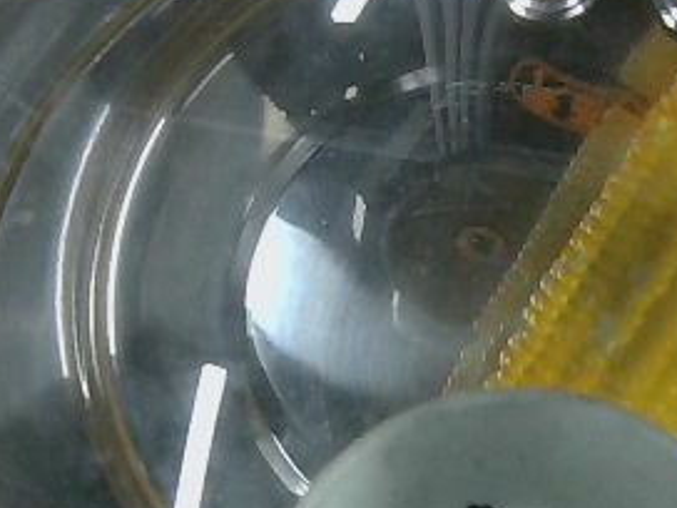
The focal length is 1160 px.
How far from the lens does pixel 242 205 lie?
255 millimetres

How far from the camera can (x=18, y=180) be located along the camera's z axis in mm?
212

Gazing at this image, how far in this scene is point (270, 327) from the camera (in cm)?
26.5

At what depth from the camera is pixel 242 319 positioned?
0.862 feet

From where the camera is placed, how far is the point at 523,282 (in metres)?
0.257

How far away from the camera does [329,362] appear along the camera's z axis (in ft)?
0.880

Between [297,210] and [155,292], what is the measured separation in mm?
36

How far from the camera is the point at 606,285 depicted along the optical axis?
0.749ft

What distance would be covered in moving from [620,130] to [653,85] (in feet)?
0.039

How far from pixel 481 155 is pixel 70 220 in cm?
8.9

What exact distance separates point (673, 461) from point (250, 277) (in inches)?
5.10

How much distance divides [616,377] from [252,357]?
8.4cm

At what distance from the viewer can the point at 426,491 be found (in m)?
0.155

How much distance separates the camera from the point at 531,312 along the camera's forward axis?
245mm

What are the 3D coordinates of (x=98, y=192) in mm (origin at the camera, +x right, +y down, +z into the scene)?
(-47, -12, 233)

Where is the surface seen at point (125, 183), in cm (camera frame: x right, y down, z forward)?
(-4.3, -1.4, 23.9)

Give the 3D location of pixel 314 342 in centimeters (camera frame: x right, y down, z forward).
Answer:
(-0.5, 2.0, 26.8)

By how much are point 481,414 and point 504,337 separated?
10.0 centimetres
